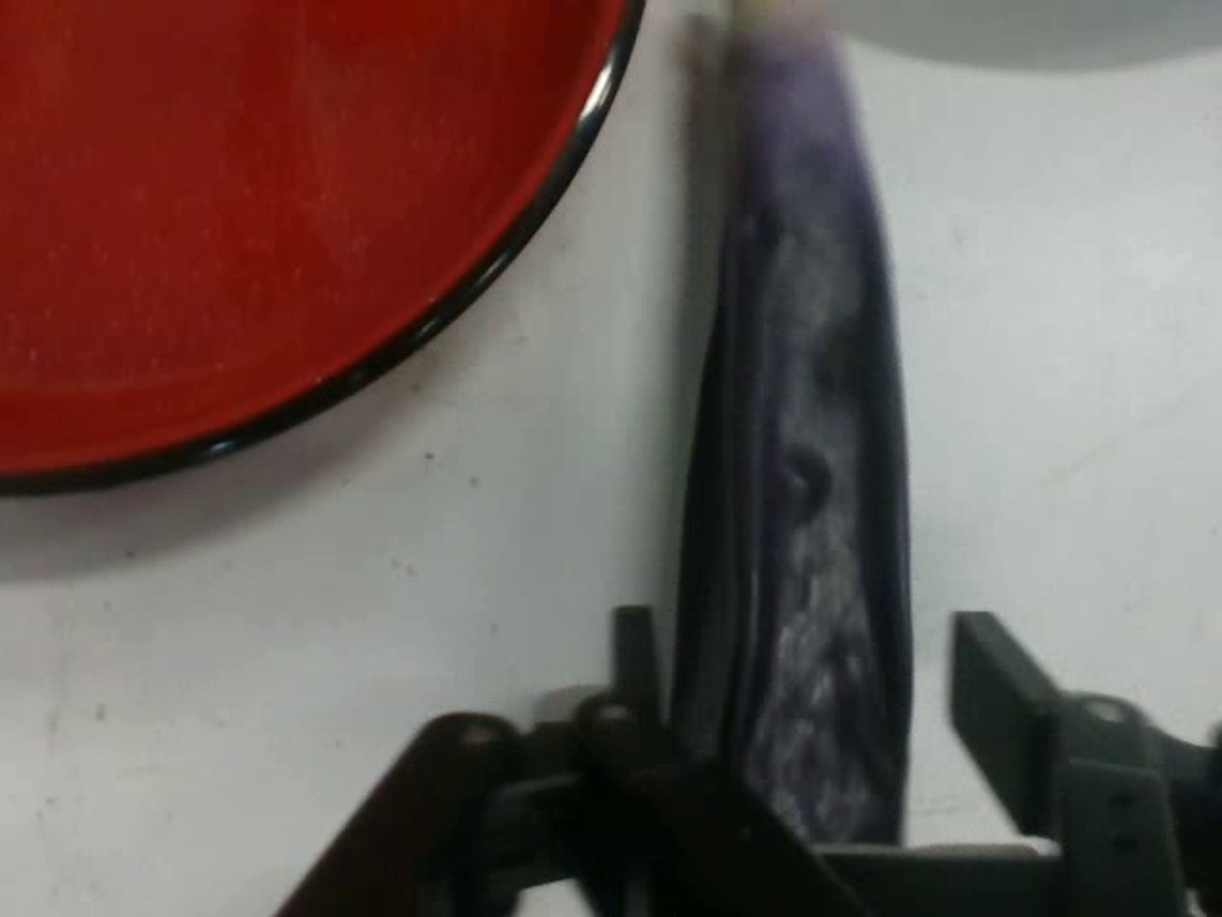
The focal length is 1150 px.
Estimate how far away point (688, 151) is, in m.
0.256
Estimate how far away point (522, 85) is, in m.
0.252
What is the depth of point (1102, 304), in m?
0.246
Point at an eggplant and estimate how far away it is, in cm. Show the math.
Location: (814, 384)
Edges: (698, 428), (905, 438)
Size in pixels = sqrt((905 - 698)**2 + (438 - 428)**2) = 207 px
Real size ~ 4.1 cm
Depth = focal length * real size / size in pixels = 1150 * 4.1 / 207 = 22.8 cm
